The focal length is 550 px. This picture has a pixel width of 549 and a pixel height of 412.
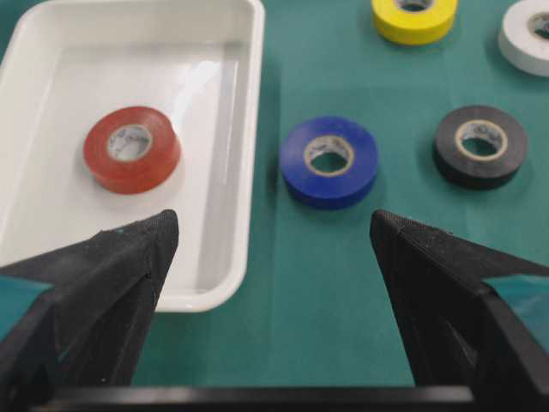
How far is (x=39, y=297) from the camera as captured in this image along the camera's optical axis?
0.096 metres

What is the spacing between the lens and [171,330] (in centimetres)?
37.7

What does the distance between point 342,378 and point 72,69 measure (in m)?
0.368

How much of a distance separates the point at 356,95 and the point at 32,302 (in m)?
0.402

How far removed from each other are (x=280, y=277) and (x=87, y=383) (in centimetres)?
27.0

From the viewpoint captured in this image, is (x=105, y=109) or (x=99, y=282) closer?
(x=99, y=282)

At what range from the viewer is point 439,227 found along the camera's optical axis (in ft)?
1.297

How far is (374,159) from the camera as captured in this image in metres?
0.408

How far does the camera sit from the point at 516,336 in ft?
0.287

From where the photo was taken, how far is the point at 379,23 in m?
0.487

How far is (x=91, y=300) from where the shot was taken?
4.22 inches

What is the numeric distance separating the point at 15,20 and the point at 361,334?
463mm

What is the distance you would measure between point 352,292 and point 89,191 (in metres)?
0.223

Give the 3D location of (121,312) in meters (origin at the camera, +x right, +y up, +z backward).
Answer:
(-0.036, -0.028, -0.136)

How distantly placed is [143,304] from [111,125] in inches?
12.90

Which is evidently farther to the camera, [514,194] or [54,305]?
[514,194]

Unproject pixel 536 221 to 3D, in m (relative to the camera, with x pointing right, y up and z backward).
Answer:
(0.193, -0.014, -0.390)

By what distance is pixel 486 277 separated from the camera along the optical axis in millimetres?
103

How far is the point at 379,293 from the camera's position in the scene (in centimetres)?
37.5

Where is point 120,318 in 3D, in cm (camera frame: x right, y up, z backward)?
(-3.6, -2.9, -13.6)

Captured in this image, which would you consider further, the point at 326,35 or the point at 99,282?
the point at 326,35

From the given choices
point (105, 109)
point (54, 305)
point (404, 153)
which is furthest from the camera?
point (105, 109)

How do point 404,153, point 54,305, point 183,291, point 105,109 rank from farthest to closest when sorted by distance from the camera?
point 105,109, point 404,153, point 183,291, point 54,305
